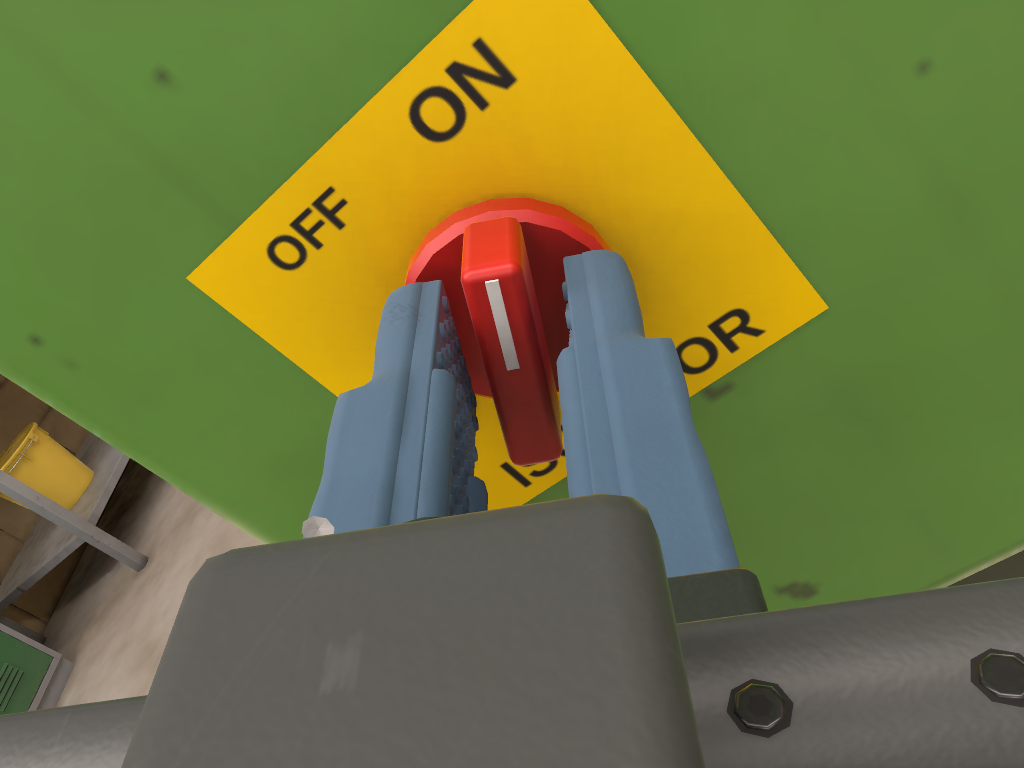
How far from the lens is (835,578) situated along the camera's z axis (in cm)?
22.1

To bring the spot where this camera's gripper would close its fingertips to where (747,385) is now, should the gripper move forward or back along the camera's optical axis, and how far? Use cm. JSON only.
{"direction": "forward", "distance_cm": 2.6}

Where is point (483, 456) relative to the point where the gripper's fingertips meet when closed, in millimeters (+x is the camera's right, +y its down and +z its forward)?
(-7, 25, 36)

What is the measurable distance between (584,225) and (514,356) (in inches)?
1.15

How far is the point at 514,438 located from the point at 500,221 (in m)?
0.038

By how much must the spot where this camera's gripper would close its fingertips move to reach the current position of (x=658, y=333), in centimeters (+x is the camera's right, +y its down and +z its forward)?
(2.8, -0.1, 1.7)

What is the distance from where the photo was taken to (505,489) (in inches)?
7.88

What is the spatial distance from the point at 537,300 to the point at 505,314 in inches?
0.88

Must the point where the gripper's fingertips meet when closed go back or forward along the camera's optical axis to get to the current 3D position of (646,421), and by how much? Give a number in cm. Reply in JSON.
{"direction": "back", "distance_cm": 4.9}

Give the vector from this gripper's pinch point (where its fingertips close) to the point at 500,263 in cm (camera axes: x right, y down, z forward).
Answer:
(-0.3, -1.0, -2.2)

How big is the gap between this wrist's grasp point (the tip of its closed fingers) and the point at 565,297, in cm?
1.9

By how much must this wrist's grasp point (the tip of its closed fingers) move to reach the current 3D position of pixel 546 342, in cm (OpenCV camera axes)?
(0.6, 0.1, 0.8)

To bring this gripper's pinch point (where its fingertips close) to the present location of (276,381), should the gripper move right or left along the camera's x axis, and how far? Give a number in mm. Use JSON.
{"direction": "left", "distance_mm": 50}

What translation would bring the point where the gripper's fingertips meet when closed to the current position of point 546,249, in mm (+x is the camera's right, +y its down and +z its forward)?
(5, -14, -4)

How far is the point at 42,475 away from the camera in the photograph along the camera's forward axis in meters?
2.968

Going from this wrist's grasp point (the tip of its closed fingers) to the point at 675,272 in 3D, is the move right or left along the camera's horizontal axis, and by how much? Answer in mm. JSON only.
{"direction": "right", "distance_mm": 30}

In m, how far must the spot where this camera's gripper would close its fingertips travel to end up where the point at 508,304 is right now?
0.020

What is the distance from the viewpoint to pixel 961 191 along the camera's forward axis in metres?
0.158

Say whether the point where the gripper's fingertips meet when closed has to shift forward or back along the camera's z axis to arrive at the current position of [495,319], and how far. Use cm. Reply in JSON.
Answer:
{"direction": "back", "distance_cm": 1.8}

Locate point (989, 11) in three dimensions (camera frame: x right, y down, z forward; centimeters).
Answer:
(7.6, -6.0, 14.0)
